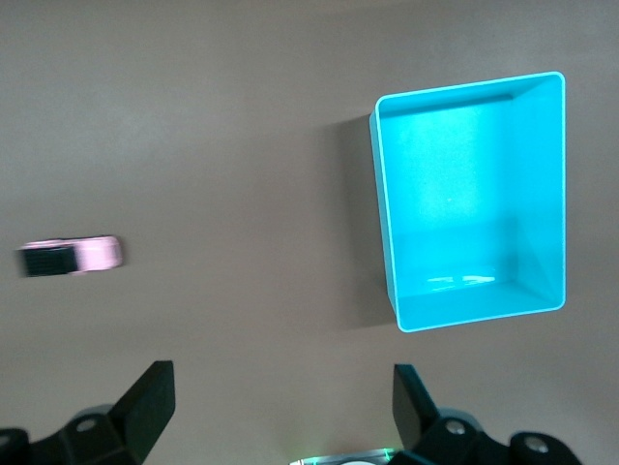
> I'm checking: point column 309, row 251 further than 10 in from the camera? Reply YES or NO.
YES
> I'm checking: point column 494, row 389 further than 40 in from the camera? Reply YES or NO.
NO
> I'm checking: point column 17, row 383 further than 12 in from the camera? Reply YES or NO.
YES
> I'm checking: point column 84, row 205 further than 10 in from the camera? Reply YES or NO.
YES
> I'm checking: point column 200, row 439 further than 56 in from the camera? Reply YES or NO.
NO
> I'm checking: point column 280, row 318 further than 11 in from the camera? Reply YES or NO.
YES
